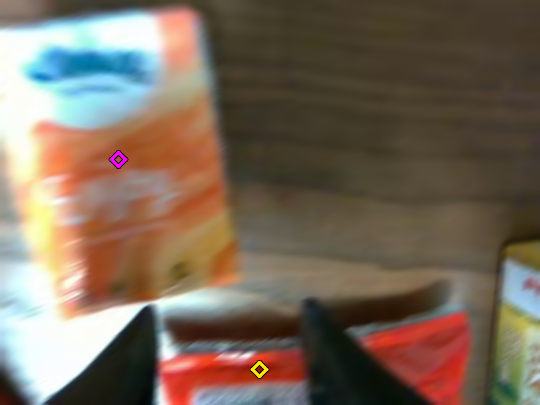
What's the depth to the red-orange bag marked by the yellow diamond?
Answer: The depth is 11.9 centimeters.
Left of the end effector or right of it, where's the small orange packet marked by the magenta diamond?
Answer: Hmm, left.
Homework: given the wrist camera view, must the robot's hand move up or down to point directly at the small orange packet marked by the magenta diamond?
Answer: Up, toward the small orange packet marked by the magenta diamond.
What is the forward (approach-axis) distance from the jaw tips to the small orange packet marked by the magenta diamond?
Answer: About 1.9 centimeters along the axis.
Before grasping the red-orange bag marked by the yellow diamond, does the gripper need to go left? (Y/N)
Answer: N
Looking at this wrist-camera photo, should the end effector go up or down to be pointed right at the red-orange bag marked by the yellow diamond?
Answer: Move down in the image.
